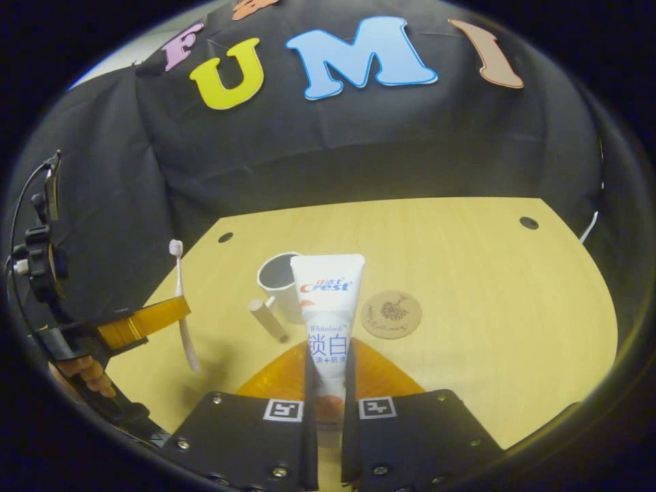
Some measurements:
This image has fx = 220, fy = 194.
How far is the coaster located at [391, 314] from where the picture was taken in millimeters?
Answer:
297 mm
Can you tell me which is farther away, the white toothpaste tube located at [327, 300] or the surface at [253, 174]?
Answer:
The surface at [253, 174]
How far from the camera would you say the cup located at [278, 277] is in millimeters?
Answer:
327 mm
